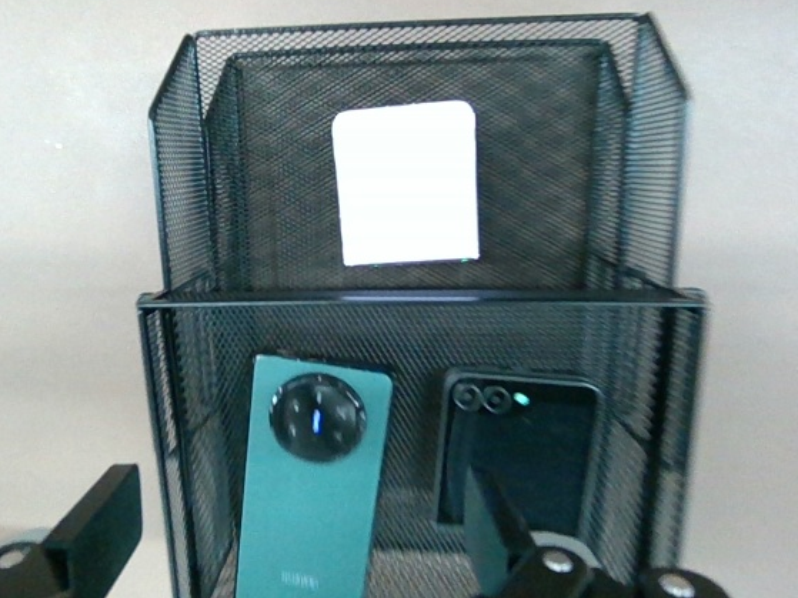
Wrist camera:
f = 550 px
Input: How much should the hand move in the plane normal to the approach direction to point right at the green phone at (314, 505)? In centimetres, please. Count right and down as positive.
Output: [-0.4, 6.9]
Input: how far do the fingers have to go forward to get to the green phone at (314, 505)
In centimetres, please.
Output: 11.2
